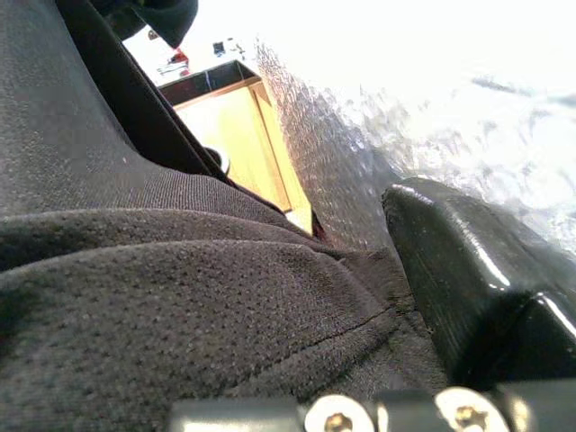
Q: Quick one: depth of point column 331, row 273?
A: It's about 9.1cm away.
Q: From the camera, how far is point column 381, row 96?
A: 10.2cm.
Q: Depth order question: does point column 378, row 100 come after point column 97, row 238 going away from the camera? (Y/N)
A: Y
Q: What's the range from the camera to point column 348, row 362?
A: The camera is 7.6cm from point column 348, row 362.
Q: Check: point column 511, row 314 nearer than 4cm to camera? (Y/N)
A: N
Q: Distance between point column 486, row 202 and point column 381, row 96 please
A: Around 4.3cm.
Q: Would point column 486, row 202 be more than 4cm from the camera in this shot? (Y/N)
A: Y
